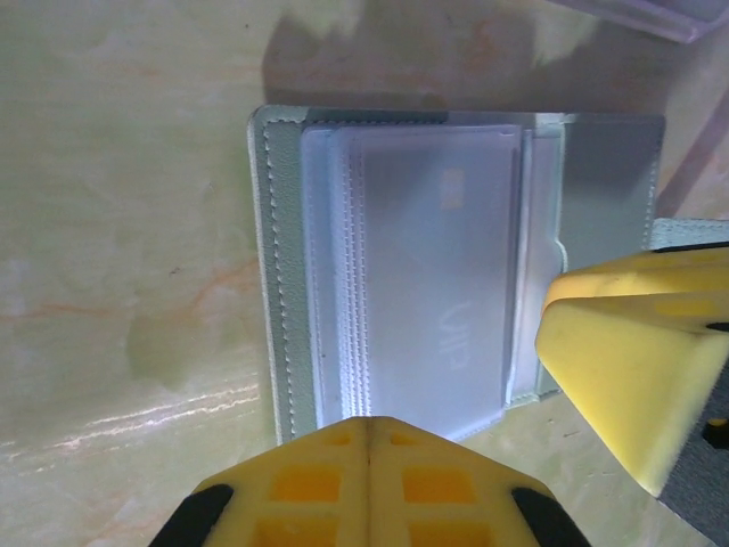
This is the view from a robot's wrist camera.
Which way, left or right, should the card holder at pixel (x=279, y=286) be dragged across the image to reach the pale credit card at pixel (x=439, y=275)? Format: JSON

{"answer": "right"}

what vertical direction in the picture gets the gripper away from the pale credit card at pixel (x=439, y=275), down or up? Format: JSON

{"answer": "down"}

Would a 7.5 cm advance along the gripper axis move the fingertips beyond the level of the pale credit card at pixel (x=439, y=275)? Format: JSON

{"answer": true}

